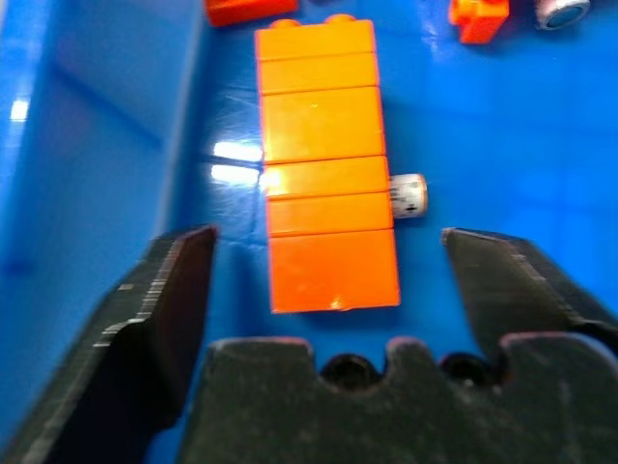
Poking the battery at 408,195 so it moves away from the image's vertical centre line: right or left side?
Left

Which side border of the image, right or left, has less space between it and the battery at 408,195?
Right

